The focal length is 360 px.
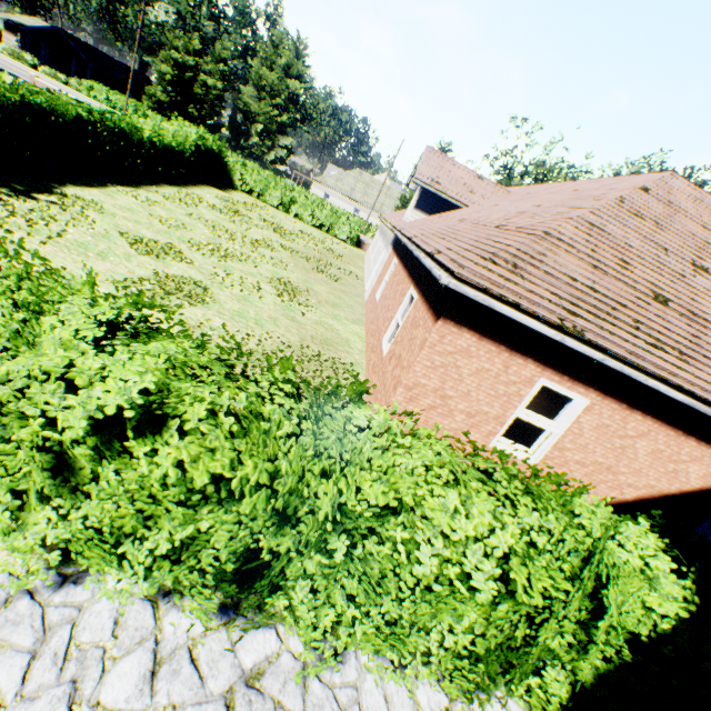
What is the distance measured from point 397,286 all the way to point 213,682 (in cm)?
924

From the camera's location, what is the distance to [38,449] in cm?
389

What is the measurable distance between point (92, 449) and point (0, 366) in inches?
31.6

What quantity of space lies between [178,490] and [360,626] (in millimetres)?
1866

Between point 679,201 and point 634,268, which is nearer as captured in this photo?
point 634,268

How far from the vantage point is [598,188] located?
1005 cm

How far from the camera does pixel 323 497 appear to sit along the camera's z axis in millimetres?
2393

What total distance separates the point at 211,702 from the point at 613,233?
9.20 meters

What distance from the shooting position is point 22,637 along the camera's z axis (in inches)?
104

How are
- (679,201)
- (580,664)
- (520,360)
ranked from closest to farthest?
(580,664)
(520,360)
(679,201)

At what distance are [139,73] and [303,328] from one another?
74194 millimetres

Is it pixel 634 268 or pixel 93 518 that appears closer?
pixel 93 518

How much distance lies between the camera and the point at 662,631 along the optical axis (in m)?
2.97

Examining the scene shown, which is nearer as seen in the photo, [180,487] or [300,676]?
[180,487]

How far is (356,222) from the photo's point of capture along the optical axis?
47031mm

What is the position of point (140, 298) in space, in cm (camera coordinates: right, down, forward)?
(-196, -52, 324)

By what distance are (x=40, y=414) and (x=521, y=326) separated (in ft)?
19.5

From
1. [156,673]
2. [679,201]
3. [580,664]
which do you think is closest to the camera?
[156,673]

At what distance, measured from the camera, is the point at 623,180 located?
10.2 metres

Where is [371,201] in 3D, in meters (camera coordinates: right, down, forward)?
(2.51, -23.99, 55.44)

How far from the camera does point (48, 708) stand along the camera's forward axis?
2.41 metres

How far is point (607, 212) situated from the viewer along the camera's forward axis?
736 cm

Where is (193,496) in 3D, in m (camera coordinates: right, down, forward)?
(-1.13, 0.99, 2.49)
